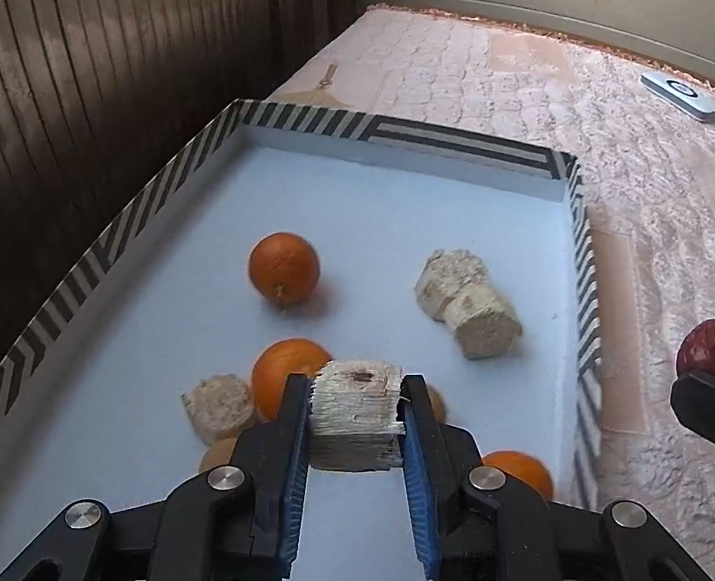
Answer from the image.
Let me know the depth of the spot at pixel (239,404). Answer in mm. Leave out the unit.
169

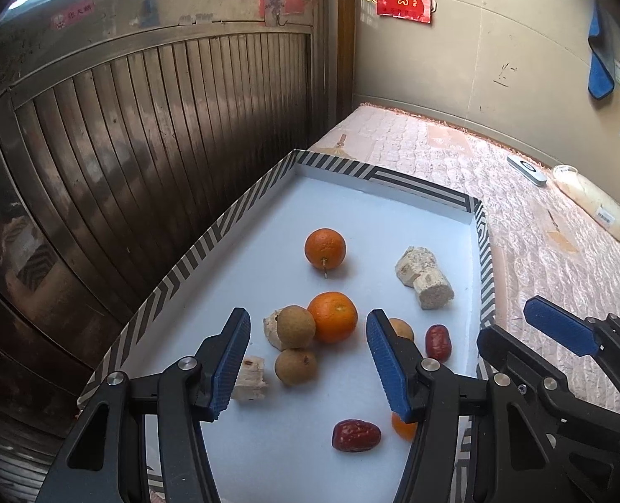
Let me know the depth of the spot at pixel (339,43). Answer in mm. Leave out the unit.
537

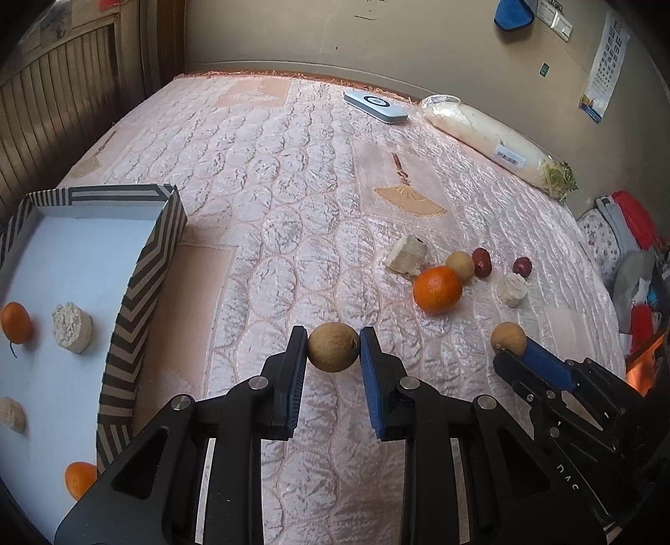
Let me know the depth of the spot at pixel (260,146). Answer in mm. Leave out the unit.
236

